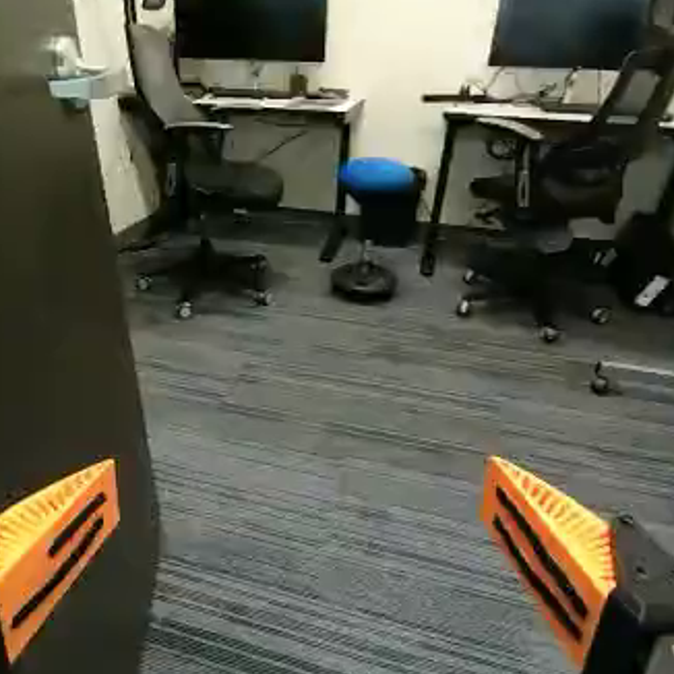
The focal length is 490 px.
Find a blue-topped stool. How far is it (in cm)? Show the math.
Location: (381, 185)
Endpoints: (372, 300), (383, 160)
Apparent size = √((383 - 372)² + (300 - 160)²) = 140 px
Real size ≈ 60.1 cm
Depth = focal length · real size / apparent size = 490 · 60.1 / 140 = 210.3 cm
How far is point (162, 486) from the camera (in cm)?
137.0
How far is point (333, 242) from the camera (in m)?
2.795
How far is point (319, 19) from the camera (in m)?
2.468
